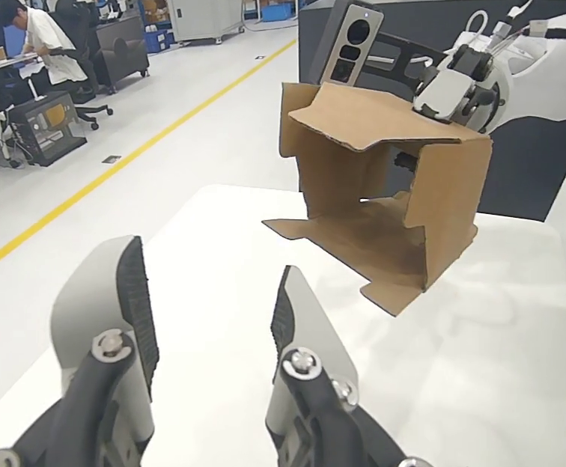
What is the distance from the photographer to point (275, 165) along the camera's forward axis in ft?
7.454

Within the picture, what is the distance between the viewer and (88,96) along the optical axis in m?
3.346

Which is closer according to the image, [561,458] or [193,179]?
[561,458]

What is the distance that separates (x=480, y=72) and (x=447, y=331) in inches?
11.36

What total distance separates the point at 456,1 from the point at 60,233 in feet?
6.158

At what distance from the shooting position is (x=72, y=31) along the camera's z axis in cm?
307.3

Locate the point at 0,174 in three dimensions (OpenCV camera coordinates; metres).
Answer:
(-2.204, -0.499, 2.473)

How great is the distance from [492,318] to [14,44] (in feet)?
12.411

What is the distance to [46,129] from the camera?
2.530m

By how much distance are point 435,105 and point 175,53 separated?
6.001m

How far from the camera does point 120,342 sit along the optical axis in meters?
0.080

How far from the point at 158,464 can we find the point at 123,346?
321 mm

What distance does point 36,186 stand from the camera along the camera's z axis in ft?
7.360

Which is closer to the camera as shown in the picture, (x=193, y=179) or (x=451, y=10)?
(x=451, y=10)

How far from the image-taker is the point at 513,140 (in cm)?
105.9

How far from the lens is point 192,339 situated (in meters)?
0.441

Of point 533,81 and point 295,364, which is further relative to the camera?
point 533,81

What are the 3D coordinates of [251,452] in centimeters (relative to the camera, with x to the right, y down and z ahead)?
(-2.7, 21.6, 33.2)

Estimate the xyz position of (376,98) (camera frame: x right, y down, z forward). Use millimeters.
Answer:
(54, -79, 236)

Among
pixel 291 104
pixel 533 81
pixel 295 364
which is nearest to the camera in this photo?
pixel 295 364

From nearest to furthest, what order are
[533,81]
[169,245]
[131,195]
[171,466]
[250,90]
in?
1. [171,466]
2. [533,81]
3. [169,245]
4. [131,195]
5. [250,90]

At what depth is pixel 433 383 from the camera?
391mm

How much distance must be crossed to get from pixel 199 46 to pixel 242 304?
588.4 centimetres
